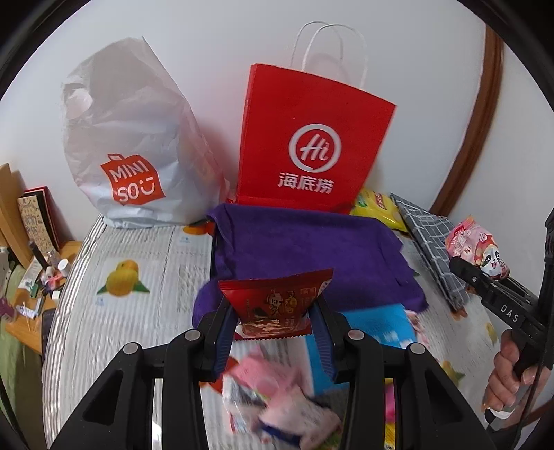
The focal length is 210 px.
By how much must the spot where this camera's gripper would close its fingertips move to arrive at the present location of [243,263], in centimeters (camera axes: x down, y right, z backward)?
(0.0, -4.4, -18.3)

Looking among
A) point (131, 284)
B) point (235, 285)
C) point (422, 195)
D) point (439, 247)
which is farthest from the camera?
point (422, 195)

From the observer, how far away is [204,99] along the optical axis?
0.321 metres

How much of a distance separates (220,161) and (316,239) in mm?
253

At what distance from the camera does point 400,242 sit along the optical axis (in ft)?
1.321

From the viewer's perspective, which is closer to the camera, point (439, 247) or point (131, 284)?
point (131, 284)

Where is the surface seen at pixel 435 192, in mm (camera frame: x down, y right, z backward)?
(-166, 564, -570)

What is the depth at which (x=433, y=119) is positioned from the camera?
38.7 centimetres

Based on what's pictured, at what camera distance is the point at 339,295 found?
0.304 metres

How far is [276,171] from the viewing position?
1.095 feet

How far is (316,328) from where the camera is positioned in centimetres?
9.0

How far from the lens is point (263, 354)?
0.225 m

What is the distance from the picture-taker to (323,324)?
0.082 meters

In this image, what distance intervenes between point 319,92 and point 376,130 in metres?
0.116

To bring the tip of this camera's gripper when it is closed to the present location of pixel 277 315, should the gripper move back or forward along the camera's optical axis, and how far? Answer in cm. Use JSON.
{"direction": "back", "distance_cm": 2.6}

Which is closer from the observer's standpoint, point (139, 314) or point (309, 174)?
point (139, 314)

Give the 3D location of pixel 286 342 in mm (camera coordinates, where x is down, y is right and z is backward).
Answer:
(126, 16, -241)

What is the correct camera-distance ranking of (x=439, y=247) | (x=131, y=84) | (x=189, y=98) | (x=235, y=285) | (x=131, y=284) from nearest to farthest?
(x=235, y=285) → (x=131, y=84) → (x=131, y=284) → (x=189, y=98) → (x=439, y=247)

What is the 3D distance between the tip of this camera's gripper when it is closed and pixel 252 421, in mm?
136

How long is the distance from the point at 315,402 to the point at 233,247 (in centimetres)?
24.7

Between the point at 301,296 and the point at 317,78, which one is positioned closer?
the point at 301,296

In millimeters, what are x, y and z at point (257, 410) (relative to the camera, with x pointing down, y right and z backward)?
(162, -15, -155)

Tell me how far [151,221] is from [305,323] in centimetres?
31.8

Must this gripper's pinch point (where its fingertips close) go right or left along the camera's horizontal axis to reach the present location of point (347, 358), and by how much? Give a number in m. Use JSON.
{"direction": "right", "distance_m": 0.027}

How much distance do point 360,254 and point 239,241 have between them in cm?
22.3

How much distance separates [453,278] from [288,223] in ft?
1.317

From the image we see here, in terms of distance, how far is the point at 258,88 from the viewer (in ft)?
0.759
